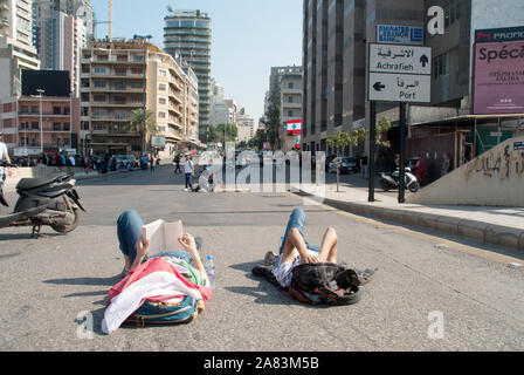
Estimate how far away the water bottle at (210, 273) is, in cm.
524.2
